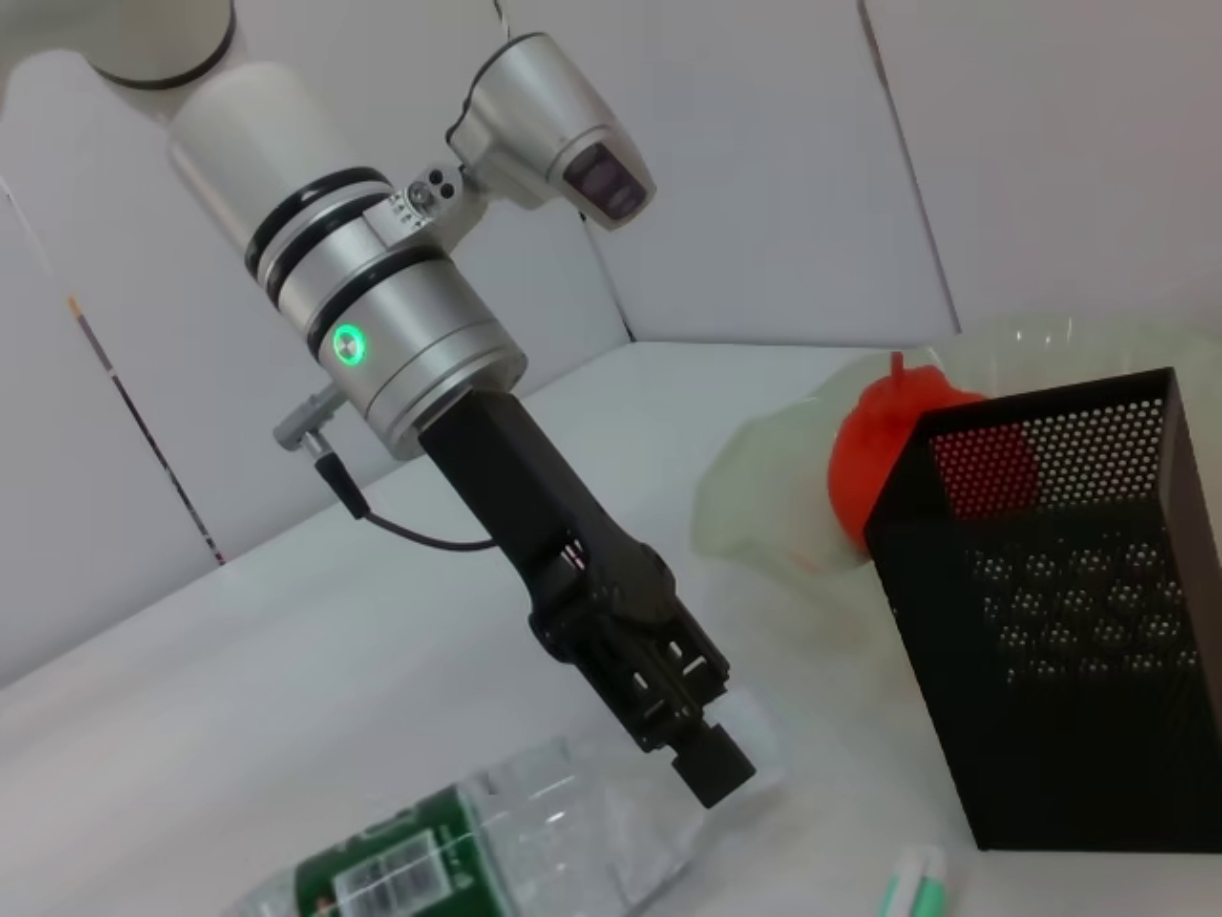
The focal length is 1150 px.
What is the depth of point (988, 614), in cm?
30.5
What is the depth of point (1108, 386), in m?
0.33
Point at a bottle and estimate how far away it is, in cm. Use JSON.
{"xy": [447, 854], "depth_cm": 35.1}
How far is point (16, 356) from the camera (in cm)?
83.7
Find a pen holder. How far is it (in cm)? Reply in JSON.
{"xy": [1041, 539], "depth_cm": 28.8}
